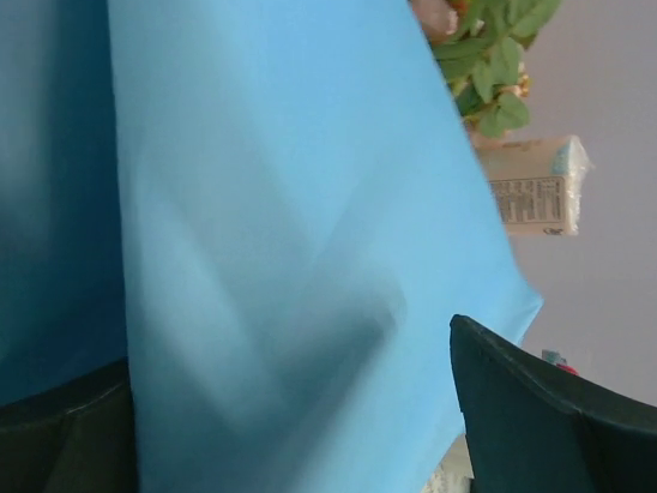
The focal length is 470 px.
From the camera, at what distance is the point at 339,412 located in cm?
13.9

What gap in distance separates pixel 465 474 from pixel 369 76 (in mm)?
416

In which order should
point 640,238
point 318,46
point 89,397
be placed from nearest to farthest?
point 89,397 < point 318,46 < point 640,238

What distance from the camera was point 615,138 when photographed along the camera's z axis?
1.856 feet

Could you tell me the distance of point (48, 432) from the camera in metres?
0.06

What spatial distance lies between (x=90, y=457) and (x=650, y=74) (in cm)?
63.0

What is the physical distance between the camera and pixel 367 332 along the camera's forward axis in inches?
6.09

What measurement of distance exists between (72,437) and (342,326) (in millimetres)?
89

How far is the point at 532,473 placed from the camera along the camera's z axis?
0.274ft

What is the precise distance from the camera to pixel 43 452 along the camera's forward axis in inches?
2.43

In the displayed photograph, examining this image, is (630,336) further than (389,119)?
Yes

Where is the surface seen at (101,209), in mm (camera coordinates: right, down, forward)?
(-59, -10, 123)

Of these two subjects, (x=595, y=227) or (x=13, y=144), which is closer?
(x=13, y=144)

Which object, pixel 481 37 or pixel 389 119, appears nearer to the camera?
pixel 389 119

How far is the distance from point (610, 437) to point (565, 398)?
21mm

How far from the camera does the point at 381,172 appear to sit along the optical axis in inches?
6.64

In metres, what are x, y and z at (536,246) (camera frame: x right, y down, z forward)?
(0.311, 0.000, 0.697)

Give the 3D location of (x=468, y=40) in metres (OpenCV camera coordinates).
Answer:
(0.105, -0.154, 0.355)

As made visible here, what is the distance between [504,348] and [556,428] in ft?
0.12

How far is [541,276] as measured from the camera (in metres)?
0.72

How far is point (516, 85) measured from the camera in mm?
442

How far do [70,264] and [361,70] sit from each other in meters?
0.11

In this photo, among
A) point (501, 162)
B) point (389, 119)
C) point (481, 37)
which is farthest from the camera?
point (501, 162)
